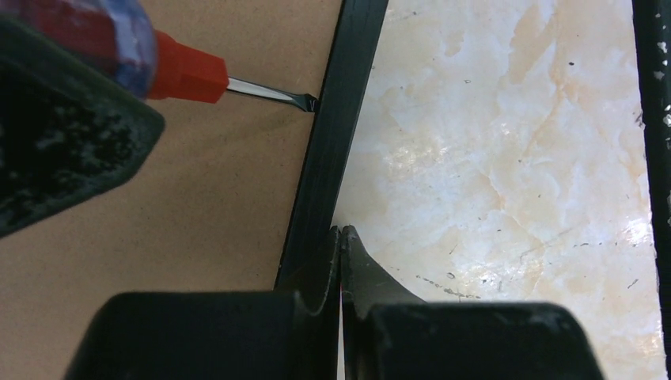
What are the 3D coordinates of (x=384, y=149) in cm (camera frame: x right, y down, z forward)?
(1.8, -1.7, 14.5)

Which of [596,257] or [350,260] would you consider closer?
[350,260]

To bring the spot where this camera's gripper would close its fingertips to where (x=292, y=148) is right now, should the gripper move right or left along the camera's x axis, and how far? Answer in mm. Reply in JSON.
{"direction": "left", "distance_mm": 20}

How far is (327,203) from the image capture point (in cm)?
14.5

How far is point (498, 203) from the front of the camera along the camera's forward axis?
0.494 feet

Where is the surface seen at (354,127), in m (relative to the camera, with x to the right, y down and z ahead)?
(0.005, -0.026, 0.142)

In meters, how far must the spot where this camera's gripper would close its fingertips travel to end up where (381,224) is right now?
0.019

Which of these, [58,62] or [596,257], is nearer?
[58,62]

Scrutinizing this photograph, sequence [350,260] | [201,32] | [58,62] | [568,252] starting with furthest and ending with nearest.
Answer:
1. [568,252]
2. [201,32]
3. [350,260]
4. [58,62]

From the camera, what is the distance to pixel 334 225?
152 mm

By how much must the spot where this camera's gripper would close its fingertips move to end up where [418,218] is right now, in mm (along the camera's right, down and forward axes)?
(34, -7, 2)

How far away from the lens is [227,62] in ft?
0.437

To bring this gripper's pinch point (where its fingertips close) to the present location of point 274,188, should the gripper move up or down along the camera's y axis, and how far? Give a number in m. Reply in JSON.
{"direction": "up", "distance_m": 0.020}

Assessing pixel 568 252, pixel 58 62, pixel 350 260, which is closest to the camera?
pixel 58 62

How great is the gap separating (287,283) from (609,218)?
15.0 centimetres

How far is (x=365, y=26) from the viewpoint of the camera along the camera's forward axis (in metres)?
0.134

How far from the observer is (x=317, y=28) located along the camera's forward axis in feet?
0.436

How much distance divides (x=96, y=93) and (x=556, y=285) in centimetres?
18.4

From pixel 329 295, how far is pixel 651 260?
166 millimetres

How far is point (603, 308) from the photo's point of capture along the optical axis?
0.527ft

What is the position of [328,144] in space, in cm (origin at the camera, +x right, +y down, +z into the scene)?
(-0.5, -1.9, 14.1)

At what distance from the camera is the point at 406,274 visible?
0.156 metres

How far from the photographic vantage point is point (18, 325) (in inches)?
6.10

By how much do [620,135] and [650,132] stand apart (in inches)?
0.50

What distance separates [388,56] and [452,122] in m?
0.038

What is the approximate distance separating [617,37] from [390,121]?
0.098 m

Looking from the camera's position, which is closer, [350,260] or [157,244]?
[350,260]
